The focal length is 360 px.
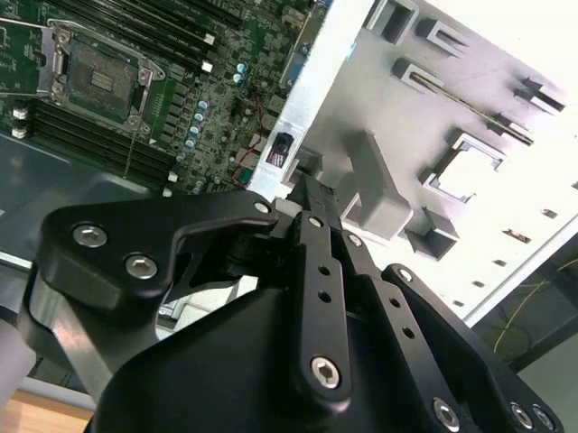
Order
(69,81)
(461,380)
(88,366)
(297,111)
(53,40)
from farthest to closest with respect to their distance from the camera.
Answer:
(69,81), (53,40), (297,111), (461,380), (88,366)

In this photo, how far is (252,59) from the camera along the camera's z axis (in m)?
0.310

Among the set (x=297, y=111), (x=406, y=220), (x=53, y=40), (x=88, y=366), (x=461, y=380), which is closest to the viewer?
(x=88, y=366)

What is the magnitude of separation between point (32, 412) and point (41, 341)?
116.9cm

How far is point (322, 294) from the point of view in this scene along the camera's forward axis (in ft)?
0.277

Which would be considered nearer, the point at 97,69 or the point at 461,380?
the point at 461,380

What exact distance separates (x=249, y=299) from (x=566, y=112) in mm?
399

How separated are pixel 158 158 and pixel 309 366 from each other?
33.8 centimetres

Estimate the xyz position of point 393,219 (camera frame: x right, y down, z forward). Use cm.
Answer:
(7.2, 0.3, 24.2)

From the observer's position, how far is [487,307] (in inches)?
18.91

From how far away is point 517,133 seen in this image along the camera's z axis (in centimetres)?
32.3

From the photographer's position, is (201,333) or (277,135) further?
(277,135)

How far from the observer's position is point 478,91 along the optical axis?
1.080 ft

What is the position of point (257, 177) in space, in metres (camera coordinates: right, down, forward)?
(-0.017, -0.021, 0.202)

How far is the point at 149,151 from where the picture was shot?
0.357 meters

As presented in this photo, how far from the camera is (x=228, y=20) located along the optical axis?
0.946 feet

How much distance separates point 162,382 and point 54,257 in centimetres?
3.2

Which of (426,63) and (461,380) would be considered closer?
(461,380)

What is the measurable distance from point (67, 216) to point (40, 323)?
0.025 metres

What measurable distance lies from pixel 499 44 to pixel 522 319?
1.698 meters

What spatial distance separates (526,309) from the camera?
1582 millimetres

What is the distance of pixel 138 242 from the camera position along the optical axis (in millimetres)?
76

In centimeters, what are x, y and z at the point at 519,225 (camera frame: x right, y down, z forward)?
(27.0, 1.2, 41.1)
